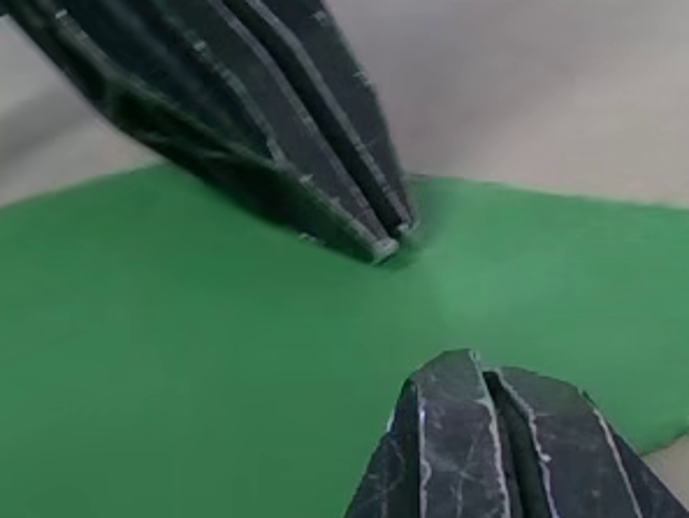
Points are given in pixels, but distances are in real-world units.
The vector from pixel x=664, y=128 to pixel x=274, y=235 has a length of 6.3 cm.
Checking pixel x=376, y=284 against pixel x=472, y=481, the one with less depth is pixel x=472, y=481.
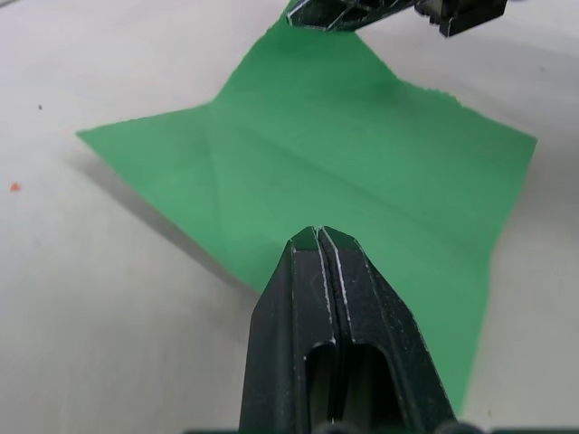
The vector from pixel x=107, y=220 to pixel x=33, y=232 has a length of 2.9 cm.
Checking pixel x=107, y=220 against pixel x=374, y=353, the one with less depth is pixel x=374, y=353.
